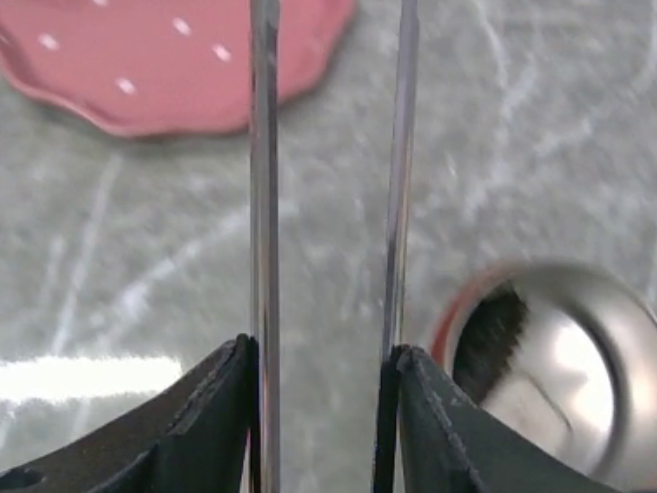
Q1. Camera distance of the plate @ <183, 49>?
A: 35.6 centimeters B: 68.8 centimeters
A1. A

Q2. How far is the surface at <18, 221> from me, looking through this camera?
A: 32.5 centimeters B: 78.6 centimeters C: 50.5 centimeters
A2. A

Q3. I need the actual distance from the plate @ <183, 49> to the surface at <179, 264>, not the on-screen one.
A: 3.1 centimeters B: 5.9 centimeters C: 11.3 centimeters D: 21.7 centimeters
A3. C

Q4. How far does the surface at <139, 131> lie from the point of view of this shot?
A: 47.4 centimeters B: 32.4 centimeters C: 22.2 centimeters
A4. B

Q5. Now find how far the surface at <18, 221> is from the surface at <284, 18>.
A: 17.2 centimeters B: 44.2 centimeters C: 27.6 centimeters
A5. A

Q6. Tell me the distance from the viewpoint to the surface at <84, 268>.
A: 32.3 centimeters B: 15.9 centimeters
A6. A

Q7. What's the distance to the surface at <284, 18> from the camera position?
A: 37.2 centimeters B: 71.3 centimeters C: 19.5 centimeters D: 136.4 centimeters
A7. A

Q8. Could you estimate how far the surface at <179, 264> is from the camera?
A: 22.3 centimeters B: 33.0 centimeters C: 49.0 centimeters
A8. B

